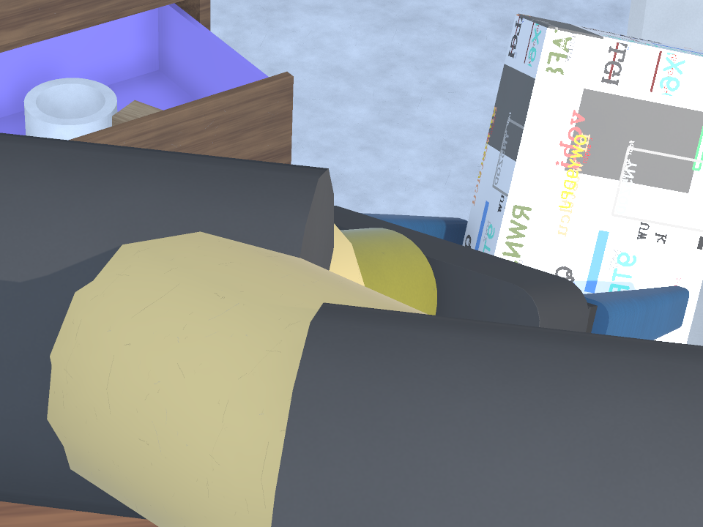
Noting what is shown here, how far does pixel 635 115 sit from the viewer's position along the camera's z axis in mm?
779

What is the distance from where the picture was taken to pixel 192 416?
0.471 metres

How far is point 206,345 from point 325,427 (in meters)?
0.082

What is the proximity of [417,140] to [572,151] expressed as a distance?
1.962 metres

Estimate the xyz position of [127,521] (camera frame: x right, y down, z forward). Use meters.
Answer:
(-0.121, 0.140, 1.171)

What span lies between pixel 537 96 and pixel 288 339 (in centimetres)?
32.3

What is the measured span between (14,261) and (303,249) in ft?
0.227

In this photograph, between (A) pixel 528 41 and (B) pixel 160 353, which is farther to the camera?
(A) pixel 528 41

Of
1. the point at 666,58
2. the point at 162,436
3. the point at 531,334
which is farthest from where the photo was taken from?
the point at 666,58

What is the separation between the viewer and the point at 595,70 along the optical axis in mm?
771

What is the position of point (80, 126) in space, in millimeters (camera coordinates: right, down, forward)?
(-294, -149, 2347)

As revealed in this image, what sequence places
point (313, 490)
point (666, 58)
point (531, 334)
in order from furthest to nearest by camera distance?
point (666, 58)
point (531, 334)
point (313, 490)

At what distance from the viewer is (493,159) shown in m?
0.796

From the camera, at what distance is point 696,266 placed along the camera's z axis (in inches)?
31.42

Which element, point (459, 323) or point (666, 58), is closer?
point (459, 323)

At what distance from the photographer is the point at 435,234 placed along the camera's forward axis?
794 millimetres

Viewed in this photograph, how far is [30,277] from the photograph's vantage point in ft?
1.693

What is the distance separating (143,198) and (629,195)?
0.299 meters

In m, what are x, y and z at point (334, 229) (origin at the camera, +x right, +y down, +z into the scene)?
(-0.005, -0.009, 0.604)

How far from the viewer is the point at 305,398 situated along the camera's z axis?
0.403 m

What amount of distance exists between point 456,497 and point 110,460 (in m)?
0.129

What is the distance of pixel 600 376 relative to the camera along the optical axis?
16.19 inches
